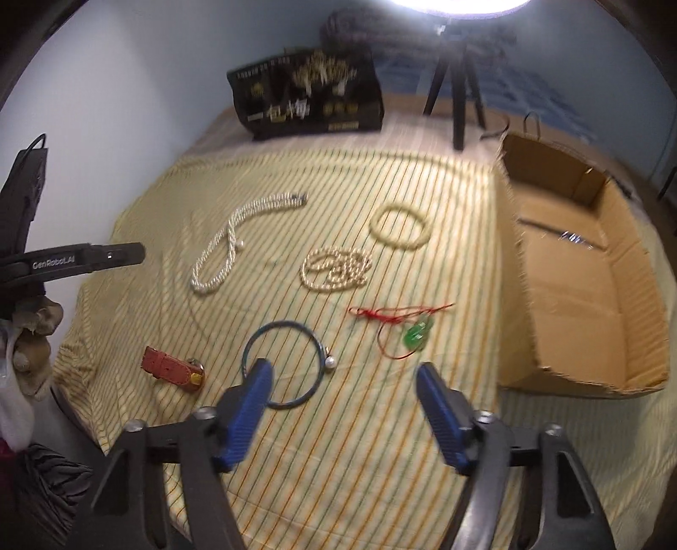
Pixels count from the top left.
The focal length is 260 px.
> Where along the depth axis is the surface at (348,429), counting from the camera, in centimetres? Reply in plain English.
The surface at (348,429) is at a depth of 16.3 centimetres.
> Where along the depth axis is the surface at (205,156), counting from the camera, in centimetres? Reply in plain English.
The surface at (205,156) is at a depth of 40.4 centimetres.
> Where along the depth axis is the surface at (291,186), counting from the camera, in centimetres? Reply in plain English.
The surface at (291,186) is at a depth of 29.8 centimetres.
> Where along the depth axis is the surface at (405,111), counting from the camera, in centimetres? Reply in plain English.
The surface at (405,111) is at a depth of 37.2 centimetres.
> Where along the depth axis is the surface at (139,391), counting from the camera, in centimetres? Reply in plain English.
The surface at (139,391) is at a depth of 20.2 centimetres.
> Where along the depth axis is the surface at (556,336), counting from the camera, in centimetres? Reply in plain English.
The surface at (556,336) is at a depth of 15.4 centimetres.
